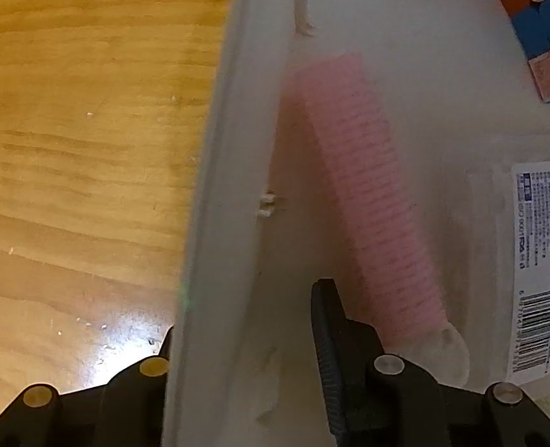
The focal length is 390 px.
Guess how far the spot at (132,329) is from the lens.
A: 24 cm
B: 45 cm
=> A
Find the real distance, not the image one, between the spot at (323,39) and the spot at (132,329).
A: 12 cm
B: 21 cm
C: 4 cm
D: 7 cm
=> B
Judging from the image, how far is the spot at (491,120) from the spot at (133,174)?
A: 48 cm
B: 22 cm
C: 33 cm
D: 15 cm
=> B
